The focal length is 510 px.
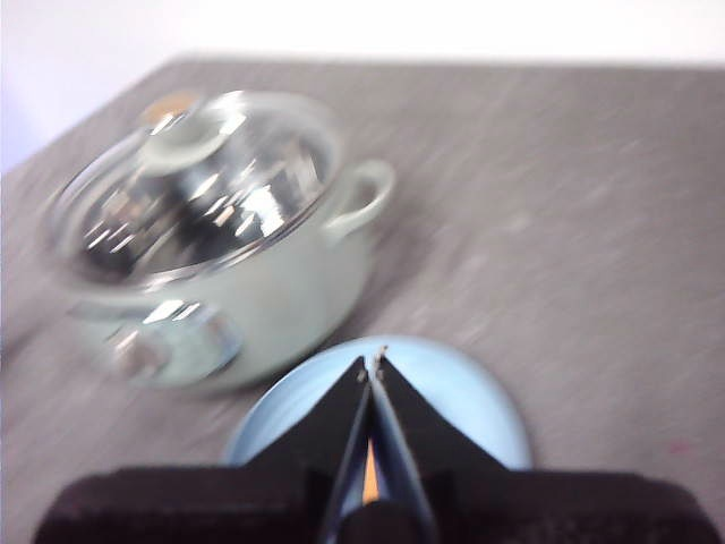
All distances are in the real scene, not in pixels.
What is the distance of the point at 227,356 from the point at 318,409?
0.908 feet

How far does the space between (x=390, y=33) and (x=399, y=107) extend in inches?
6.37

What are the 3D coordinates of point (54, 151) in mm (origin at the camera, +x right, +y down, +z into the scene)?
(-495, -186, 803)

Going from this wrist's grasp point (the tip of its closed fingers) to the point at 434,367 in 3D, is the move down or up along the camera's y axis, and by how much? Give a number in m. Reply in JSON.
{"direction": "down", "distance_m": 0.048}

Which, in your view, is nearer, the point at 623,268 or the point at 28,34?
the point at 623,268

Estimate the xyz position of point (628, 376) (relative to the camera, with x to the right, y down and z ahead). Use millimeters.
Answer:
(182, 76, 365)

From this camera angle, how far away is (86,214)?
0.42m

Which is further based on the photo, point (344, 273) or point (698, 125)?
point (698, 125)

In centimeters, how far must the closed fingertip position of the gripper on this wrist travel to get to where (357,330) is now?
30.9

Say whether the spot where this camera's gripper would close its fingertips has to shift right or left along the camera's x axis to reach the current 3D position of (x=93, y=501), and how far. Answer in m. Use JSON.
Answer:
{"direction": "left", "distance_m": 0.029}

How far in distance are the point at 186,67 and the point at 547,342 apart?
0.85 meters

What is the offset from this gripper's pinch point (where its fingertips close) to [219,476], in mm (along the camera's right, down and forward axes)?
(-17, -3, -77)

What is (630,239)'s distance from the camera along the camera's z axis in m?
0.46

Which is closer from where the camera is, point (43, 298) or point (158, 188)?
point (158, 188)

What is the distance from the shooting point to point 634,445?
33.1cm

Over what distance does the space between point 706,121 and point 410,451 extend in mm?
615

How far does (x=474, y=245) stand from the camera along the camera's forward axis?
48.8 cm

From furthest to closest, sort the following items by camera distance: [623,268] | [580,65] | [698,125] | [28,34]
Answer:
[28,34]
[580,65]
[698,125]
[623,268]

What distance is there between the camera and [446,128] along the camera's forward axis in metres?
0.64

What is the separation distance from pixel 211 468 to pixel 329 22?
0.86 metres

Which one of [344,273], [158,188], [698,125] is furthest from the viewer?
[698,125]

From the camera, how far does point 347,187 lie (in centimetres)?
38.1

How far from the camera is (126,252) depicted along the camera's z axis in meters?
0.45

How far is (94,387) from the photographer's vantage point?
44.9cm

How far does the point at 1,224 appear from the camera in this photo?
67.7cm

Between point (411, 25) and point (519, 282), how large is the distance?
0.49 m

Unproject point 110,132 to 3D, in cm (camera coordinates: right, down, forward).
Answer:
(-41.6, -22.0, 81.7)
